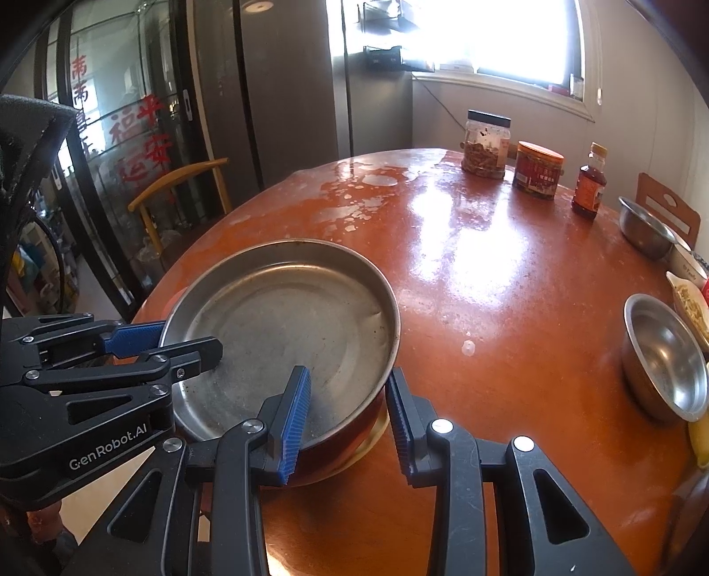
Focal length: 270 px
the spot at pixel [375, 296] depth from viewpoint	16.0 centimetres
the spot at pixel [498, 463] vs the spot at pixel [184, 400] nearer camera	the spot at pixel [498, 463]
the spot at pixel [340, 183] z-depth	42.9 centimetres
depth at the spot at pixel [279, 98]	79.1 centimetres
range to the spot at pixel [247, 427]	7.6 centimetres
